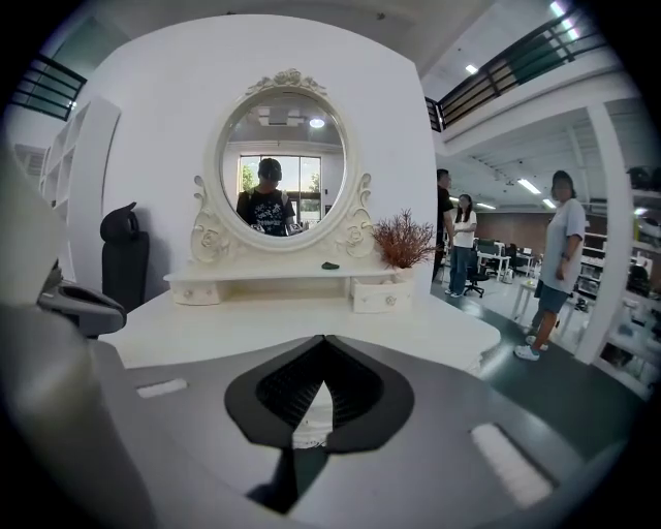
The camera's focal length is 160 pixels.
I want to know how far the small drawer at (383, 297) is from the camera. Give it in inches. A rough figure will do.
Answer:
In camera coordinates, the small drawer at (383, 297) has a depth of 15 in.
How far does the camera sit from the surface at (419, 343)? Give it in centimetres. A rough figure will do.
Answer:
The distance between the lens and the surface at (419, 343) is 26 cm.
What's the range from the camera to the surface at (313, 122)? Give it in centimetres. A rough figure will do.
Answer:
From the viewpoint of this photo, the surface at (313, 122) is 48 cm away.
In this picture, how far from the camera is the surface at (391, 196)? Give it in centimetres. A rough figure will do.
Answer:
The surface at (391, 196) sits 56 cm from the camera.
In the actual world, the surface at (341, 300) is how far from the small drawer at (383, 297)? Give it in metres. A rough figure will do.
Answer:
The Euclidean distance from the surface at (341, 300) to the small drawer at (383, 297) measures 0.13 m.
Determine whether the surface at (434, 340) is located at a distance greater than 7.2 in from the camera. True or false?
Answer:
True.
